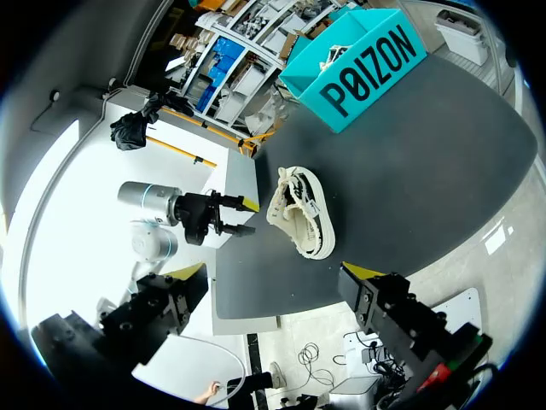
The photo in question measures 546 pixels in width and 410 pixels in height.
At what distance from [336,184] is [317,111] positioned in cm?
18.2

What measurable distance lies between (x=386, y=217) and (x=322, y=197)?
0.15 metres

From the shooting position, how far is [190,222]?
0.34 metres

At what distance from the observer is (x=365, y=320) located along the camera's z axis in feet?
0.23

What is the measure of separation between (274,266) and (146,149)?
2076mm

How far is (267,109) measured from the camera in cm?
235.4

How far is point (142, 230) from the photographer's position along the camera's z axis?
0.35 metres

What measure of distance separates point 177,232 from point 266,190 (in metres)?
1.29

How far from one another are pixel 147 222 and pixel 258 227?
36.3 cm

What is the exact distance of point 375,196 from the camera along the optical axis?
311mm

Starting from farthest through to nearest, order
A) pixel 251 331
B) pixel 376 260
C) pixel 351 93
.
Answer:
pixel 251 331
pixel 351 93
pixel 376 260

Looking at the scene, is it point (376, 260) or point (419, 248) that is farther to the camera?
point (376, 260)

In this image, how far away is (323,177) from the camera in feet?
1.45

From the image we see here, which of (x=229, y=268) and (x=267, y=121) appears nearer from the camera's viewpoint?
(x=229, y=268)

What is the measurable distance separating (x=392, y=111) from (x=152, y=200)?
0.59m

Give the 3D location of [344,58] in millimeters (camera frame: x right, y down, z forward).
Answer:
(150, -311, 270)

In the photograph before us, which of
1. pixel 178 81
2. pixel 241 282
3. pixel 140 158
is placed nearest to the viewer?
pixel 241 282

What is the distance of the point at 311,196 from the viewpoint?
1.241 ft

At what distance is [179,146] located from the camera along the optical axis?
1.96 metres

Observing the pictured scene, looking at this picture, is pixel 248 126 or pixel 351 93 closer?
pixel 351 93

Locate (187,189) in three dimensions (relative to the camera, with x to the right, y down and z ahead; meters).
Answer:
(-0.956, -0.156, 1.805)

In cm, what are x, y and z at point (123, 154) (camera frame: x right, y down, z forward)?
(-171.7, -55.9, 144.2)

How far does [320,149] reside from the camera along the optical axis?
18.92 inches
